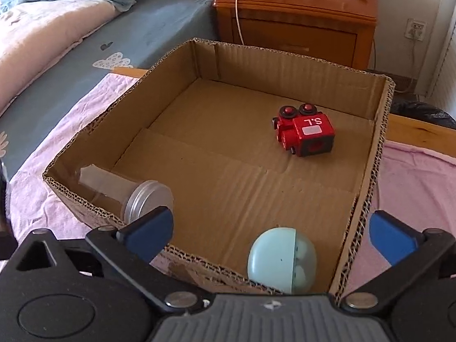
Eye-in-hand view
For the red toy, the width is 5.5 cm.
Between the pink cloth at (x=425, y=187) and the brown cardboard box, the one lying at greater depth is the brown cardboard box.
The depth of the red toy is 29.4 cm.
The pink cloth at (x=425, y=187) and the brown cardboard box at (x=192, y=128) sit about 26.4 cm from each other.
